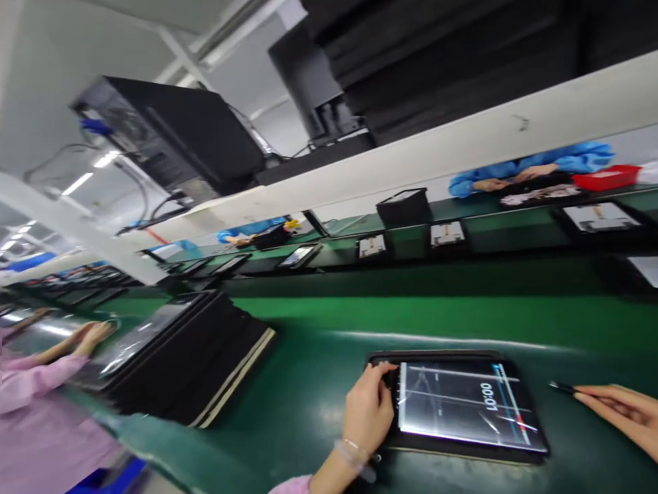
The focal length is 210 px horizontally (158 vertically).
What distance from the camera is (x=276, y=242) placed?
60.85 inches

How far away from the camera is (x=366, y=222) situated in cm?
120.7

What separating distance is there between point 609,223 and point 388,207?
2.319 feet

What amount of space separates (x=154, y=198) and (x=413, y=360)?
0.843 metres

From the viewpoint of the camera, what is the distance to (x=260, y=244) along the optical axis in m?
1.548

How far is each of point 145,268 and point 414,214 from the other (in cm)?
88.5

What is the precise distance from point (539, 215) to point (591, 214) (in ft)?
0.404

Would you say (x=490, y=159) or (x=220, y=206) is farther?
(x=220, y=206)

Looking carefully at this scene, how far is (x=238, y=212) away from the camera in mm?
329

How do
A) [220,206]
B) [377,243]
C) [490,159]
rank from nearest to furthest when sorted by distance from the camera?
[490,159] < [220,206] < [377,243]

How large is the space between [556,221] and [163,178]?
116.0 centimetres

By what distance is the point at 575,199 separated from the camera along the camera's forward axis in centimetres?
57.2

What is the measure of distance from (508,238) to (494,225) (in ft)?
0.367

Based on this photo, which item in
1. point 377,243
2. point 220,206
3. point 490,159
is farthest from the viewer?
point 377,243

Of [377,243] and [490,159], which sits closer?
[490,159]

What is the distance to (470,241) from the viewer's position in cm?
62.3

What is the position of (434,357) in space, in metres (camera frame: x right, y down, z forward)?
(0.193, 0.270, 0.365)

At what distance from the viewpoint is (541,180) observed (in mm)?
765

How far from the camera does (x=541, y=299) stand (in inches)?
14.05

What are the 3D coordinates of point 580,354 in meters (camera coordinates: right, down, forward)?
(0.387, 0.223, 0.265)

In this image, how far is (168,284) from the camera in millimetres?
693

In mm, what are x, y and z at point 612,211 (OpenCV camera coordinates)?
(789, -132, 458)
